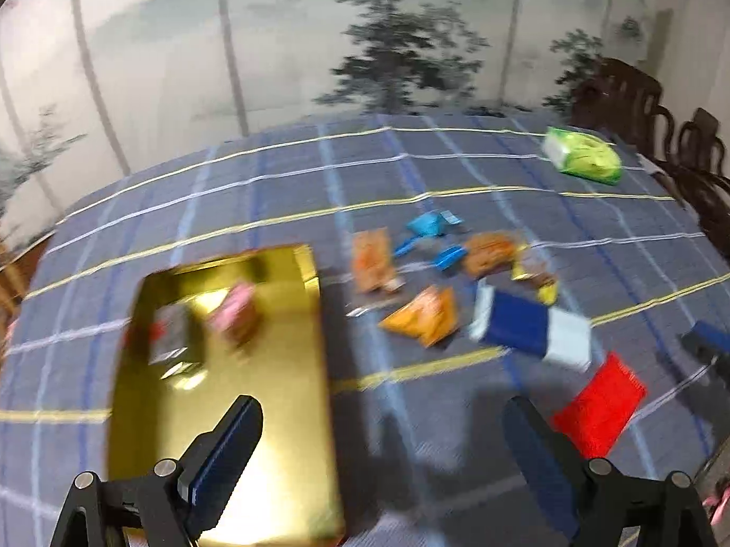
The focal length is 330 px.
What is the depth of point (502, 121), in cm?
57.6
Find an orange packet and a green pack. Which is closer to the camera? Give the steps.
Orange packet: at (425, 316), depth ≈ 26.2 cm
Green pack: at (583, 154), depth ≈ 42.6 cm
Comparison: 26.2 < 42.6
Closer: orange packet
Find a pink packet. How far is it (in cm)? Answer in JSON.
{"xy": [235, 316], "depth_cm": 24.8}
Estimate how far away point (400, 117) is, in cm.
55.4
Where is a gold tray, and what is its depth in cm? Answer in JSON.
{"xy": [279, 426], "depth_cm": 23.0}
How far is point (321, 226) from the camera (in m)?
0.357
